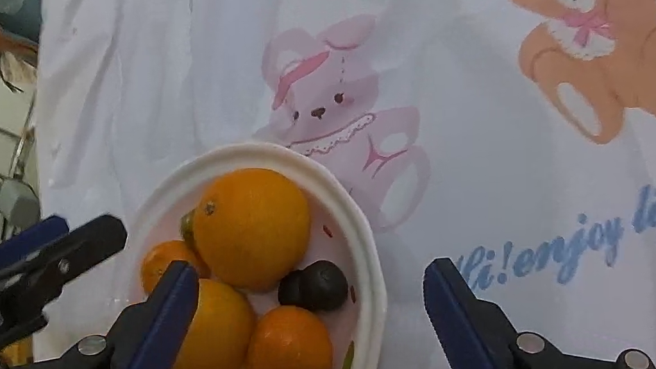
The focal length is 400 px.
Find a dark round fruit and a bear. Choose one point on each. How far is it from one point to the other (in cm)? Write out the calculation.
Dark round fruit: pixel (324, 285), depth ~ 18.5 cm
Bear: pixel (602, 54), depth ~ 15.2 cm
Offset in the image plane ~ 17.9 cm
Depth offset = 18.5 - 15.2 = 3.3 cm
Straight-line distance = sqrt(offset in the image plane**2 + depth offset**2) = sqrt(17.9**2 + 3.3**2) = 18.2 cm
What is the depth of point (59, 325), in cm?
25.8
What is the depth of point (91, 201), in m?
0.311
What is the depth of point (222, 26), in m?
0.298
